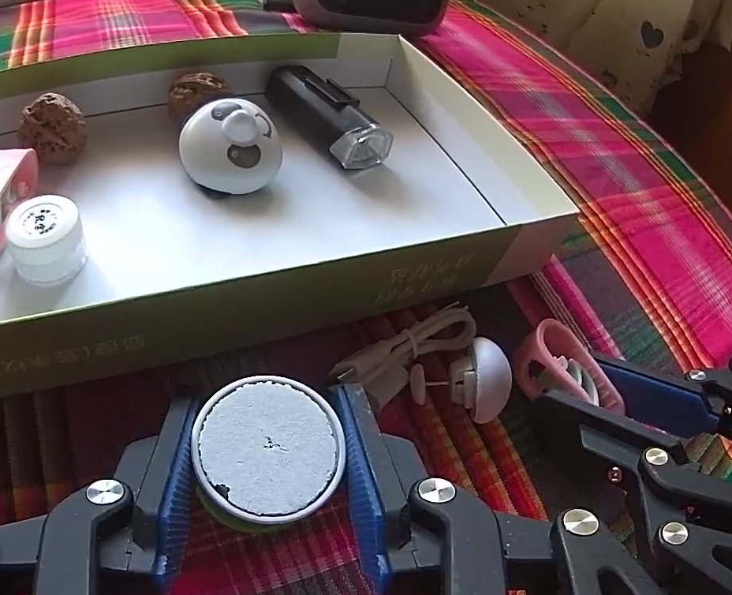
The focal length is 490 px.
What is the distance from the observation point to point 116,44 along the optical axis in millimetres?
247

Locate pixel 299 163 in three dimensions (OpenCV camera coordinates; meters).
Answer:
(-0.028, -0.058, 0.204)

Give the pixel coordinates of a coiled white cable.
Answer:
(405, 349)

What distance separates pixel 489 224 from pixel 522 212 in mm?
16

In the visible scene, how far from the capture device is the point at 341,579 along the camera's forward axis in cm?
11.3

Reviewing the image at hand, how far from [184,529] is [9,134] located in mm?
201

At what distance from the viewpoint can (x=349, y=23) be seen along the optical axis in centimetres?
30.4

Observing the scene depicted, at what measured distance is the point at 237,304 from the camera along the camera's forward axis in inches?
4.80

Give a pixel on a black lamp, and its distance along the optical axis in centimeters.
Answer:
(331, 117), 19.8 centimeters

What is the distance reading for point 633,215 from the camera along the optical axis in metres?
0.261

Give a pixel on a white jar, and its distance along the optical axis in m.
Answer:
[45, 239], 0.125 m

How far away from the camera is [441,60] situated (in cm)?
31.6

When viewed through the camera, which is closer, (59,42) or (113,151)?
(113,151)

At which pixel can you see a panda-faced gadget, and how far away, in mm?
(229, 147), 174 mm

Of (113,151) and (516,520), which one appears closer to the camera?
(516,520)

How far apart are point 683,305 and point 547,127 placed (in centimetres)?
14.7

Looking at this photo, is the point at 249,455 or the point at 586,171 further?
the point at 586,171

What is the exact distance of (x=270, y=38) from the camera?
0.210 meters

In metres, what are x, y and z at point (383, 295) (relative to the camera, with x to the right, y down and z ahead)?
(0.006, -0.001, 0.153)

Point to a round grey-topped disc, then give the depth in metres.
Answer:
[265,446], 0.099 metres

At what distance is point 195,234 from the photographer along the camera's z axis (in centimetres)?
16.7

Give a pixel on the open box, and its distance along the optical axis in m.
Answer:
(126,327), 0.109 m

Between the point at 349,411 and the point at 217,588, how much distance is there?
0.189 feet
